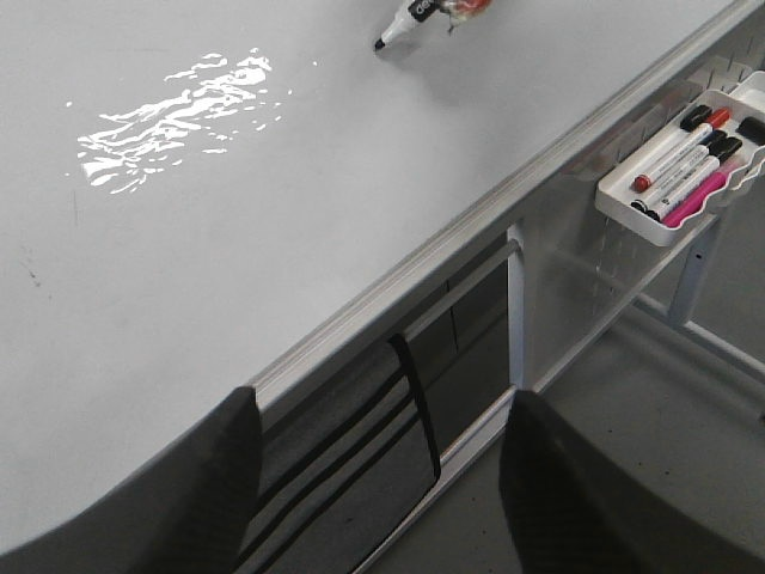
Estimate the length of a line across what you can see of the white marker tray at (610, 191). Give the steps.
True span ≈ 9.8 cm
Edges: (667, 125), (731, 200)
Span in pixels = √((731 - 667)² + (200 - 125)²) = 99 px
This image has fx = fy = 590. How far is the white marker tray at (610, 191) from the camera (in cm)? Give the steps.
Distance = focal length × true span / span in pixels = 590 × 9.8 / 99 = 58.4 cm
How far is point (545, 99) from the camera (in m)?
0.402
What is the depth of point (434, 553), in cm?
102.2
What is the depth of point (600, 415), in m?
1.148
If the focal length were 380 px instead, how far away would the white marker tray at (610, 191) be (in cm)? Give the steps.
Distance = focal length × true span / span in pixels = 380 × 9.8 / 99 = 37.6 cm
